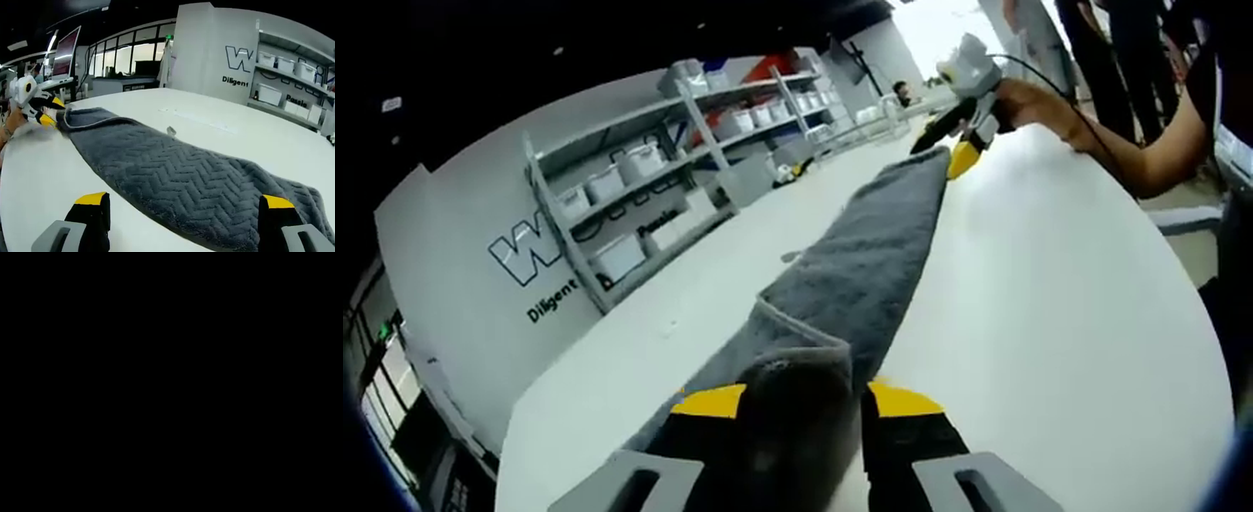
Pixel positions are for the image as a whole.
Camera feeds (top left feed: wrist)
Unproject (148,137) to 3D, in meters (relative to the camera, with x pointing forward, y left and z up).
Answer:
(0.291, 0.042, -0.023)

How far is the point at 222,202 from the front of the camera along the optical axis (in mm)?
139

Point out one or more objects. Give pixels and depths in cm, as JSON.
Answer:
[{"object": "bench", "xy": [213, 124], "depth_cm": 42.8}, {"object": "towel", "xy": [186, 183], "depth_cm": 17.1}]

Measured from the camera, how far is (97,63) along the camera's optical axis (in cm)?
544.8

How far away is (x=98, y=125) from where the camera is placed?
324 millimetres

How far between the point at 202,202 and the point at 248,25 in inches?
116.68

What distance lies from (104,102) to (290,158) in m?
0.746

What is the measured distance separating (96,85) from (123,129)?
112.69 inches

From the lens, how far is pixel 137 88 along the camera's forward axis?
2.479 meters

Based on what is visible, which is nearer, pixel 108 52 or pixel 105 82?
pixel 105 82

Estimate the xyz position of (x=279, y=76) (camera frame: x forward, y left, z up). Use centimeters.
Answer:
(172.0, -193.7, 92.5)

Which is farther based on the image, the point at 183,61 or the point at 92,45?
the point at 92,45

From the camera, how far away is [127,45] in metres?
4.189

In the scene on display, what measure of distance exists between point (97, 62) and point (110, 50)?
1.104 m

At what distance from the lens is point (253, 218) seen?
11.0cm

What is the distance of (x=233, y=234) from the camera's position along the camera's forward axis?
0.095 m

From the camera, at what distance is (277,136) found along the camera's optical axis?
0.387 meters

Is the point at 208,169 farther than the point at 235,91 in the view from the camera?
No
